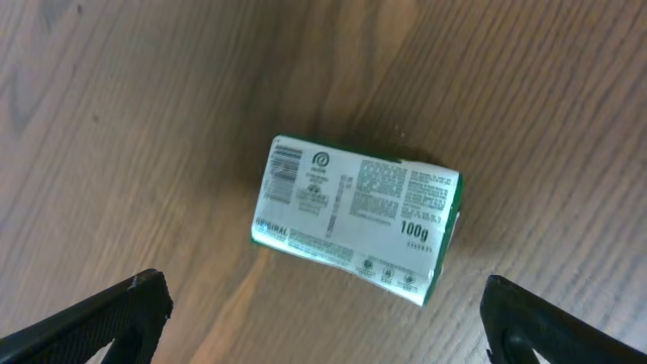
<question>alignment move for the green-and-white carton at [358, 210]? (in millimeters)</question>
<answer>right: 16 mm, up: 2 mm</answer>
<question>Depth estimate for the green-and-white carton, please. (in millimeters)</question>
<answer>roughly 139 mm</answer>
